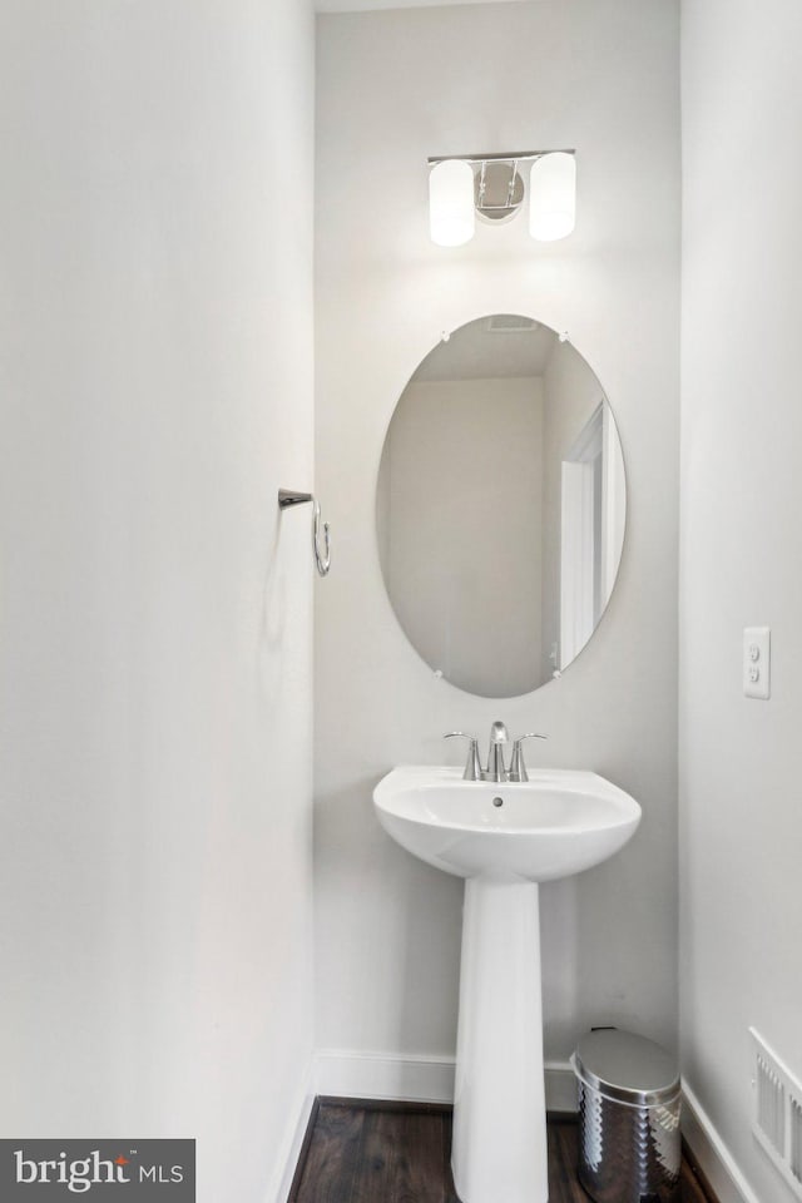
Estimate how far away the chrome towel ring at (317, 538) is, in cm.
150.5
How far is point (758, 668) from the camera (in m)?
1.323
